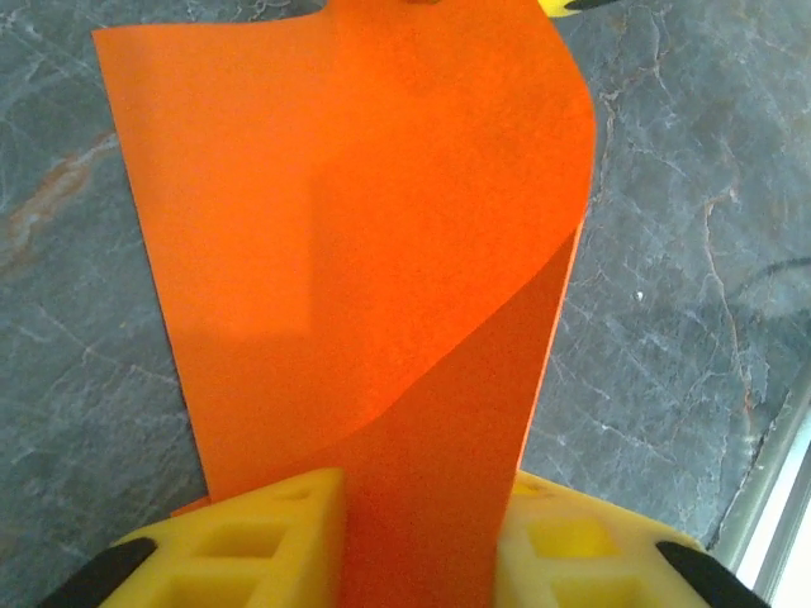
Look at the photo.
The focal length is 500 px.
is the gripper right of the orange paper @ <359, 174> yes
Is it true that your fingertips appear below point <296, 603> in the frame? no
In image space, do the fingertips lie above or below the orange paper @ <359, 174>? below
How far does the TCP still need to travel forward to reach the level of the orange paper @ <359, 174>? 5.1 centimeters
